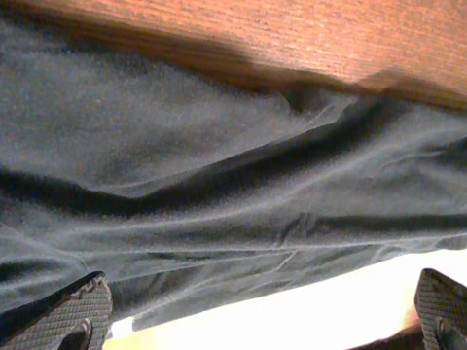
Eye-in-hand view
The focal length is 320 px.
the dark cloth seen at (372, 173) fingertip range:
167 mm
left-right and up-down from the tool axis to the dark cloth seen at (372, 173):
right by 80 mm, then down by 31 mm
